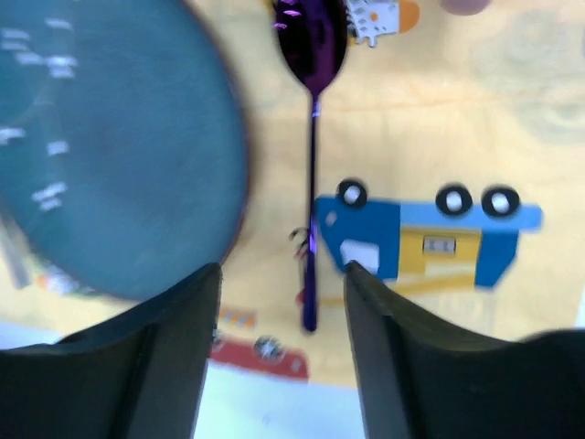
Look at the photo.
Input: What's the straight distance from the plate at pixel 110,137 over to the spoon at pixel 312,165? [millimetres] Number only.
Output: 136
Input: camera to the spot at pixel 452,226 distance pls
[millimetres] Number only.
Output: 196
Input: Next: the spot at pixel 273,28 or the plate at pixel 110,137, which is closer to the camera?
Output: spot at pixel 273,28
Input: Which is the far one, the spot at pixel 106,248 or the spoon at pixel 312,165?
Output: spot at pixel 106,248
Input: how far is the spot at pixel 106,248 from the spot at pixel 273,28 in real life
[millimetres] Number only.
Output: 189
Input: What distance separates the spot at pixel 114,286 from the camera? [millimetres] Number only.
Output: 258
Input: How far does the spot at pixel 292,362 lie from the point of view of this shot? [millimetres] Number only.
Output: 263
